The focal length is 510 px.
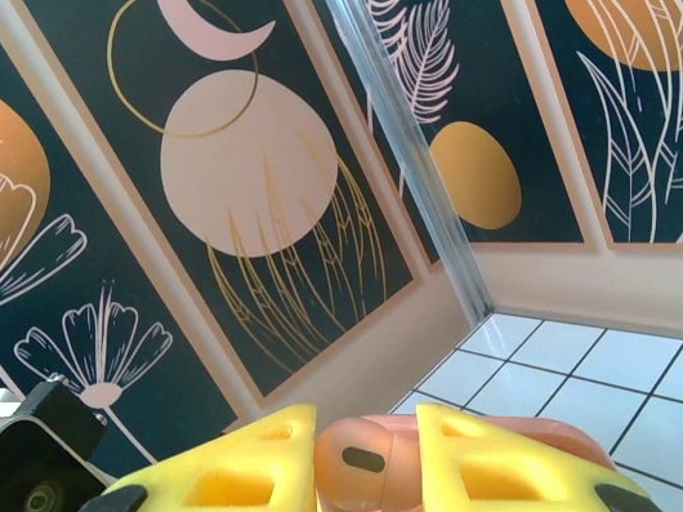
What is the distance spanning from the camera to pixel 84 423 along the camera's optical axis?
145 mm

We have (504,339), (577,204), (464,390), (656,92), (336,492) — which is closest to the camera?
(336,492)

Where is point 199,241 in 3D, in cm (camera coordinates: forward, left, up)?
(66.7, 18.4, 1.9)

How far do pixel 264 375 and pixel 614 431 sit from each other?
43.7cm

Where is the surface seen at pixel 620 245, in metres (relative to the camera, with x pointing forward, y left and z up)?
(0.637, -0.357, 0.013)

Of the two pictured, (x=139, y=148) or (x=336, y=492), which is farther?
(x=139, y=148)

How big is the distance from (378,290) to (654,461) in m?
0.43

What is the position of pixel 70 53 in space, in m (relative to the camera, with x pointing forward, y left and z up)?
(0.582, 0.310, 0.231)

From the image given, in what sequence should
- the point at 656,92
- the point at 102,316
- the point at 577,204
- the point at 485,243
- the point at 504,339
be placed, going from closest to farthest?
the point at 656,92 → the point at 102,316 → the point at 577,204 → the point at 504,339 → the point at 485,243

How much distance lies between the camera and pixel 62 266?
1.923 feet

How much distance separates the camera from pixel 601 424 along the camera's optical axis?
0.54m

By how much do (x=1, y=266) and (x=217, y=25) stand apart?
15.41 inches

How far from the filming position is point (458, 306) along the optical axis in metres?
0.90

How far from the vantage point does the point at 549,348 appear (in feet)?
2.29

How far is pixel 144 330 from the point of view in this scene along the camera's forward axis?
0.63 meters

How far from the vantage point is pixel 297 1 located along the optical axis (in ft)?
2.38

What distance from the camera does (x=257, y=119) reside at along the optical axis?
0.70 meters

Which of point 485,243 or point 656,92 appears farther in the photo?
point 485,243

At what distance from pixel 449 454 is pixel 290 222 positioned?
671 millimetres

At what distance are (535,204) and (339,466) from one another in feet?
2.26

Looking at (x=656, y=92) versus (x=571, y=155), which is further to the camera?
(x=571, y=155)

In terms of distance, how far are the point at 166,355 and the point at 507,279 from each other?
536mm

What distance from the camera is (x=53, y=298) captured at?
1.911 feet
